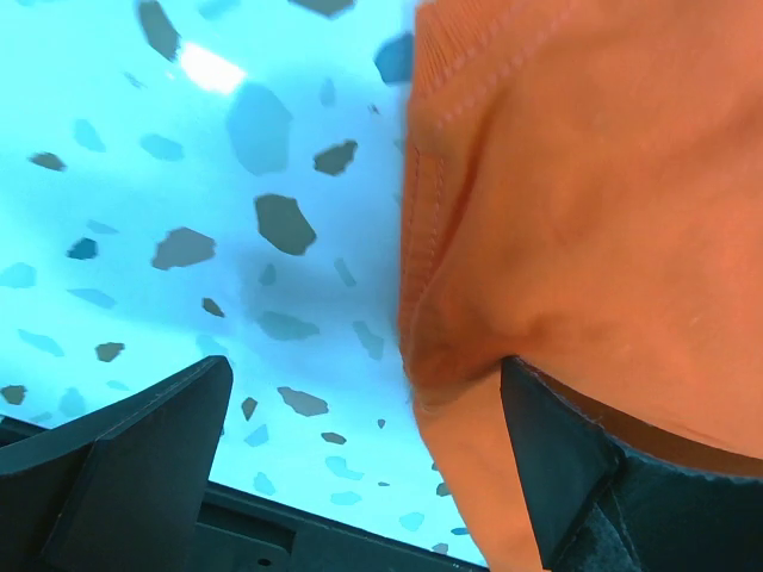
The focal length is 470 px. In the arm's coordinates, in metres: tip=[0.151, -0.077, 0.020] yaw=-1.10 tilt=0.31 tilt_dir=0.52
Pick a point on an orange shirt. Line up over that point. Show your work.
Orange shirt: at (584, 199)
Going straight down, the gripper lands at: (365, 337)
Error right in the picture ≈ 0.064 m
Error up in the picture ≈ 0.051 m
Picture right, in the arm's axes = (cos(yaw), sin(yaw)) = (cos(-1.10), sin(-1.10)) = (0.454, -0.891)
Picture up, in the arm's axes = (-sin(yaw), cos(yaw)) = (0.891, 0.454)
Move = error right × picture right + error up × picture up = 0.064 × (0.454, -0.891) + 0.051 × (0.891, 0.454) = (0.074, -0.034) m
New position = tip + move = (0.151, -0.077) + (0.074, -0.034) = (0.225, -0.111) m
Length of the move = √(0.074² + (-0.034)²) = 0.081 m
Lined up before moving (within 0.02 m)? 0.081 ≥ 0.02, so no
